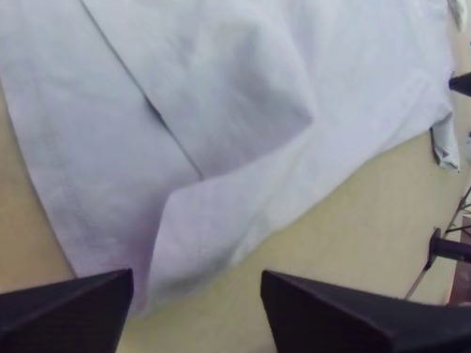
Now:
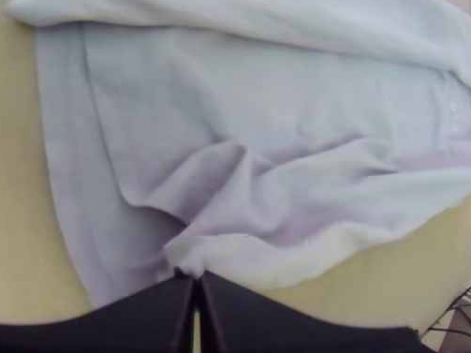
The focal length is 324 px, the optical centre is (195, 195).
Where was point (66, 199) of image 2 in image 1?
[0, 3]
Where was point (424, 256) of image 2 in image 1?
[426, 134]
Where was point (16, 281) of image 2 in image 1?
out of view
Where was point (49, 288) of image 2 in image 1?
out of view
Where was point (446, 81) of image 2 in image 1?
out of view
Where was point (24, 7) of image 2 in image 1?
out of view
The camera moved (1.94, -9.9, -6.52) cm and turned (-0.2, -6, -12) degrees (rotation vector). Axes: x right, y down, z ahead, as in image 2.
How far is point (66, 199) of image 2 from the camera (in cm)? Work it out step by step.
In image 1: (0, 3)
Lens distortion: too large to triangulate
Estimated depth: about 17.3 cm
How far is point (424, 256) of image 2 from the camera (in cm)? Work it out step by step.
In image 1: (426, 134)
Lens distortion: too large to triangulate
Estimated depth: about 36.9 cm
